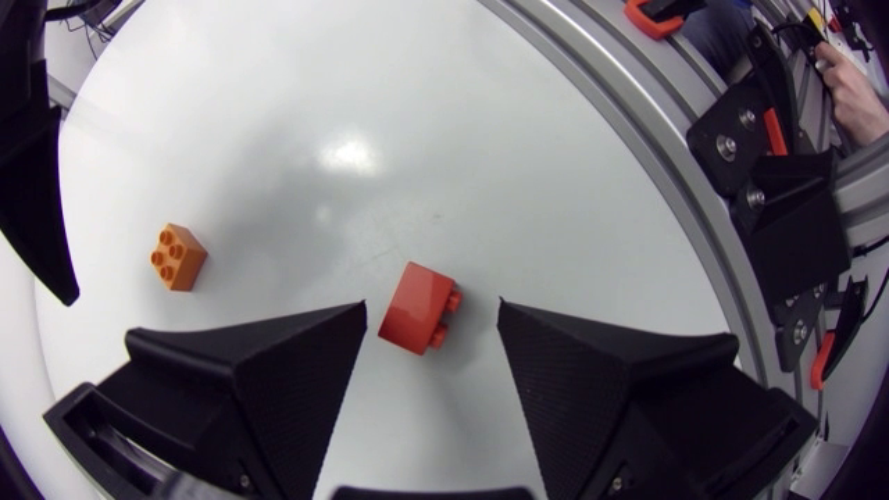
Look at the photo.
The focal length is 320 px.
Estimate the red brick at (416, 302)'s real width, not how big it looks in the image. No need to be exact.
roughly 2 centimetres
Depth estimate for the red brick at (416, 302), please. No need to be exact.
About 12 centimetres from the camera.
